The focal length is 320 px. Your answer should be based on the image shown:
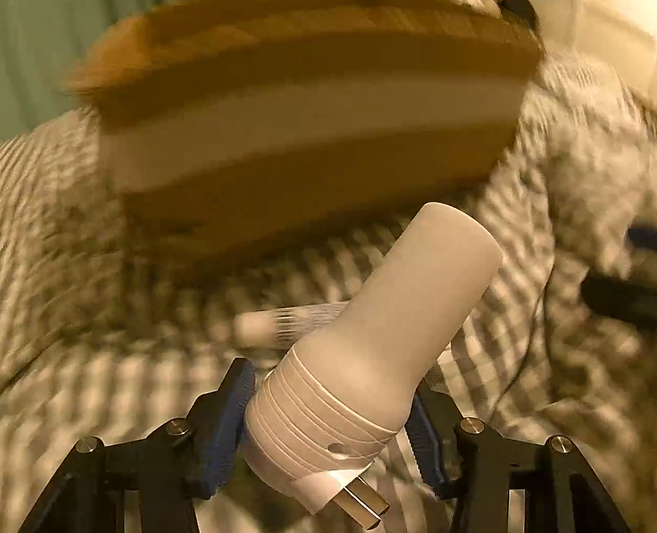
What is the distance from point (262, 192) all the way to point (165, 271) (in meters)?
0.104

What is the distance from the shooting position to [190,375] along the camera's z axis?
14.4 cm

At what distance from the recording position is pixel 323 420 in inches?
3.02

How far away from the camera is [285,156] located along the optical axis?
14.0 centimetres

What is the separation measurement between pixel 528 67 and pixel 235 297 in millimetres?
254

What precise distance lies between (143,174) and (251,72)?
0.059 meters

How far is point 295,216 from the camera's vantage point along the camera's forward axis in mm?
175

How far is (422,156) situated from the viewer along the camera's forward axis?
0.603 feet

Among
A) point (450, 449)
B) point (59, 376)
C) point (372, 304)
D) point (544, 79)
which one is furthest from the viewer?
point (544, 79)

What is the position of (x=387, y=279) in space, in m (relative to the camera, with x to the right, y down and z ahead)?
(0.017, 0.004, 0.089)

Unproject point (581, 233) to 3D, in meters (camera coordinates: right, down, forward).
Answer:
(0.187, -0.027, 0.183)

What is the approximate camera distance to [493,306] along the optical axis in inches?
7.01

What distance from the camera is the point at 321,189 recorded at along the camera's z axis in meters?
0.168

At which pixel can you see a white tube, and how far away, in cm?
[282, 325], 17.0 cm

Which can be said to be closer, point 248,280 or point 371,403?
point 371,403

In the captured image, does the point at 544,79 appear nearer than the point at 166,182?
No

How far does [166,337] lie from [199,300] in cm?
3.6

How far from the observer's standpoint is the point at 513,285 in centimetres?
18.4
